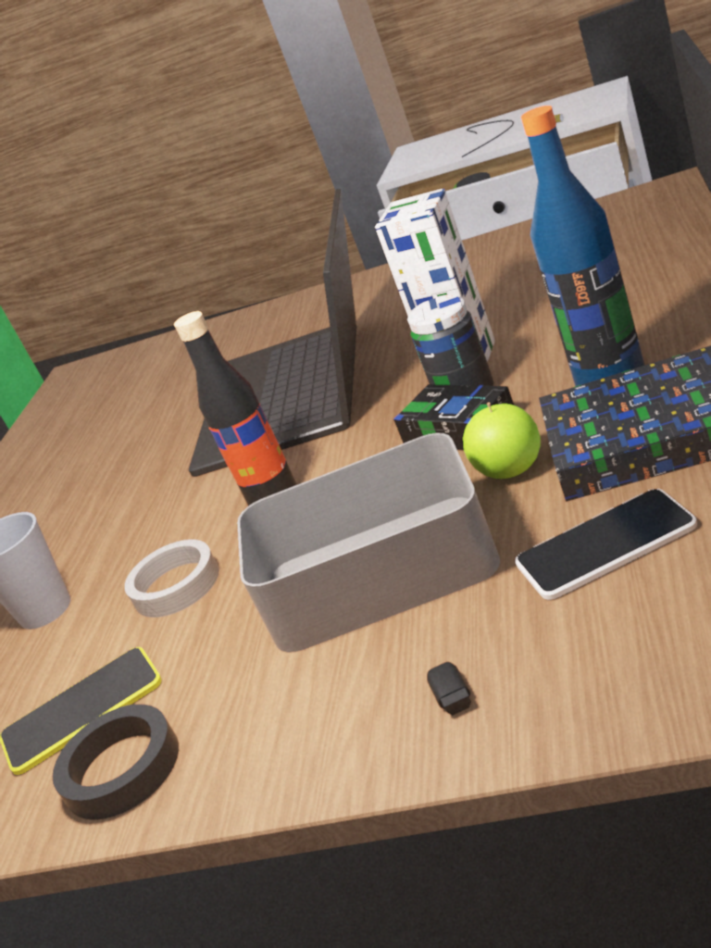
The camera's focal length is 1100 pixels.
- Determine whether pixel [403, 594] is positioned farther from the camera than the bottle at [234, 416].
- No.
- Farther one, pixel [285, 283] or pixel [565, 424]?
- Pixel [285, 283].
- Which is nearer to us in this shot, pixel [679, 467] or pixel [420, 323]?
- Pixel [679, 467].
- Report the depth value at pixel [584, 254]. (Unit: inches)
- Around 41.9 in.
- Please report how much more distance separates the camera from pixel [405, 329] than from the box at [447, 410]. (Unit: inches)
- Around 12.6 in.
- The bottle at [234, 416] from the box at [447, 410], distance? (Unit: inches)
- Around 9.0 in.
